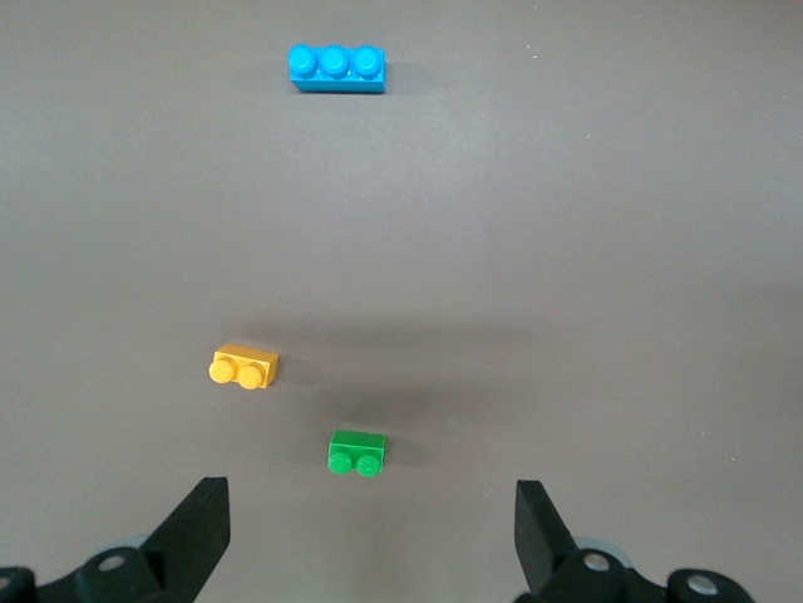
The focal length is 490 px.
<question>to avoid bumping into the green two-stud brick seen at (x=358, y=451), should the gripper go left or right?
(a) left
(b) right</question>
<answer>b</answer>
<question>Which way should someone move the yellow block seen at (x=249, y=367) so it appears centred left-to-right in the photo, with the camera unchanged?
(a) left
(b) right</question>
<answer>b</answer>
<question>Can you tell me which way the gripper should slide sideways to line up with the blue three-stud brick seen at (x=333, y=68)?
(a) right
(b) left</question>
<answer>b</answer>
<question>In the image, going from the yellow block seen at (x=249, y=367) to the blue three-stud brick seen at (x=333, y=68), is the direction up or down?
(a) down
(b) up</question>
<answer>b</answer>
